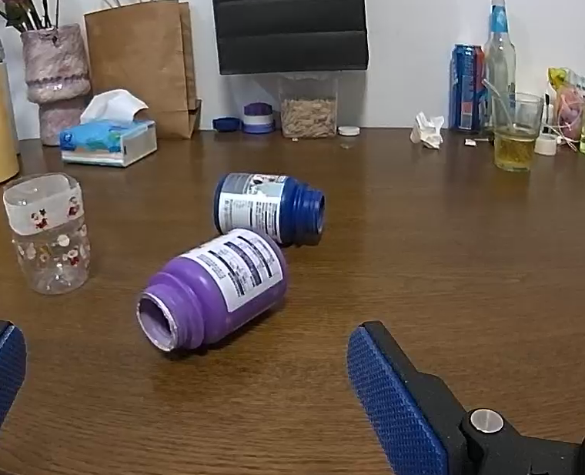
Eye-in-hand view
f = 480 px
Which is farther from the spot the photo was taken from, the spot at (x=442, y=326) or the spot at (x=412, y=463)? Answer: the spot at (x=442, y=326)
78 centimetres: is the spot at (x=163, y=212) farther than that from the camera? (yes/no) Answer: no
Is the spot at (x=0, y=203) out past 100 centimetres from the camera? (yes/no) Answer: no
Give me the depth of the spot at (x=510, y=36). Answer: approximately 80.4 centimetres
Which is farther out, the spot at (x=222, y=108) or the spot at (x=252, y=235)? Answer: the spot at (x=222, y=108)
I want to know how far the spot at (x=163, y=212) is from the spot at (x=412, y=463). Answer: approximately 48.3 centimetres
